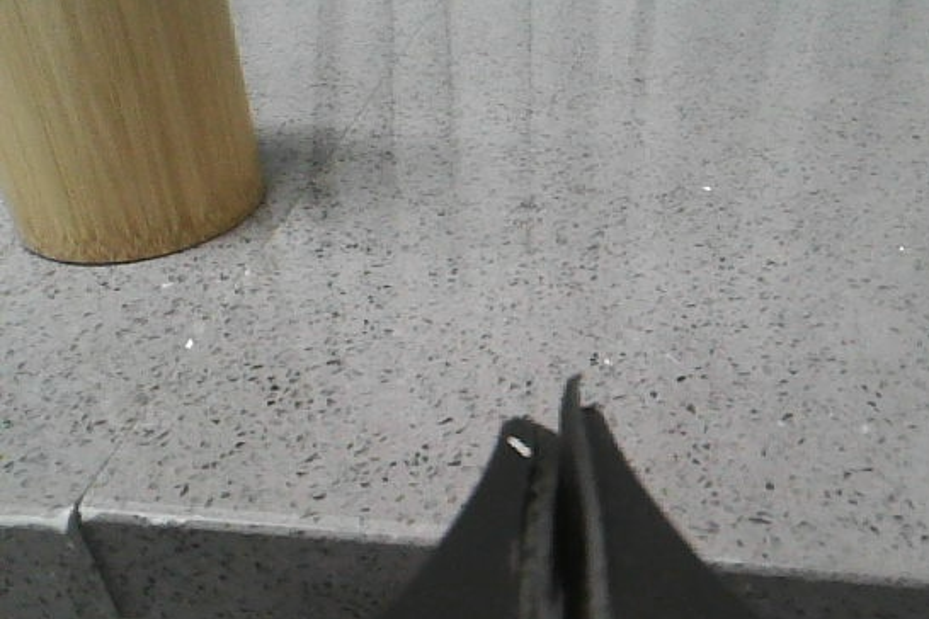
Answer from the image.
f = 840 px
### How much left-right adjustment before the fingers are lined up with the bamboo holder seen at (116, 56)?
0.123 meters to the left

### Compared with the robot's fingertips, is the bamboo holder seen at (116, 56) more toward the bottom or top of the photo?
top

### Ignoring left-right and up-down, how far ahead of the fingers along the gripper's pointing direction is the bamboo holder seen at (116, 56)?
0.143 meters

